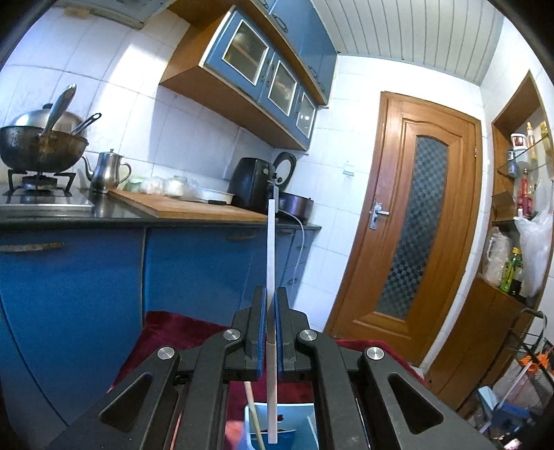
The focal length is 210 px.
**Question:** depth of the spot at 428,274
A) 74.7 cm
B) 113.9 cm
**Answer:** B) 113.9 cm

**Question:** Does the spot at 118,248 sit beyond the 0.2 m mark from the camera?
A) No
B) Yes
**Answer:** B) Yes

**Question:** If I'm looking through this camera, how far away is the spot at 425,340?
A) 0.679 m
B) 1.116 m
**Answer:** B) 1.116 m

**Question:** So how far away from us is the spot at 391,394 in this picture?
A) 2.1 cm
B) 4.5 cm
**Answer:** B) 4.5 cm

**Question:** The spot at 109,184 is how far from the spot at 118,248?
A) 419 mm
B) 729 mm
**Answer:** A) 419 mm

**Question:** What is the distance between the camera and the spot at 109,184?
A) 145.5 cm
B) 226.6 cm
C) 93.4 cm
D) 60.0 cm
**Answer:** D) 60.0 cm

